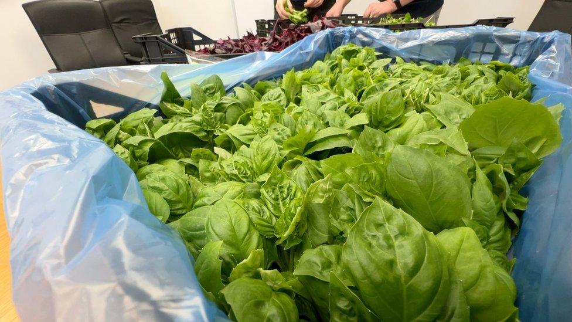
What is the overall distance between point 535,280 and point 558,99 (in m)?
0.36

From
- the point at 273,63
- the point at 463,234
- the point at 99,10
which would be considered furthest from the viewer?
the point at 99,10

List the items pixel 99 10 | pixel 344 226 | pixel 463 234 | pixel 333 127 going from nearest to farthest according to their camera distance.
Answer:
pixel 463 234
pixel 344 226
pixel 333 127
pixel 99 10

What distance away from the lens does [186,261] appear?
0.75ft

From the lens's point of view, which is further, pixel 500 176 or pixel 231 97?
pixel 231 97

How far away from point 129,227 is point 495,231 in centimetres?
36

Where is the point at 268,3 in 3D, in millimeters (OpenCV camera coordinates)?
(-177, -1608, 2908)

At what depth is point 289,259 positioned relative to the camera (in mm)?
340

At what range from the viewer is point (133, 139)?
1.54 ft

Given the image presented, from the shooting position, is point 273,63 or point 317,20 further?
point 317,20

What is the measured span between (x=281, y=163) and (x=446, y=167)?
0.23m

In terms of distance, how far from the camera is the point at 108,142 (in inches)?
20.2

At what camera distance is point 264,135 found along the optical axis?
495 millimetres

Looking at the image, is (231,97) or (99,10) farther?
(99,10)

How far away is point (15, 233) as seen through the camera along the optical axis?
0.78ft

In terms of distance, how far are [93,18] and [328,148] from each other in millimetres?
2365

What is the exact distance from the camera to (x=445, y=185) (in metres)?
0.27

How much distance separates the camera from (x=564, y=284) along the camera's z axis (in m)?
0.23

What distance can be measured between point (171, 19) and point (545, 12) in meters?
3.02

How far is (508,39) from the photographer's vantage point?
2.74 ft

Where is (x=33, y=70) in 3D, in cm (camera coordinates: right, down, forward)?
(-192, -69, 216)

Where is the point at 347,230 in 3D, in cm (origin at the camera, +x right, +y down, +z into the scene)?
(6, 7, 28)

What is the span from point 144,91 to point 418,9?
72.4 inches
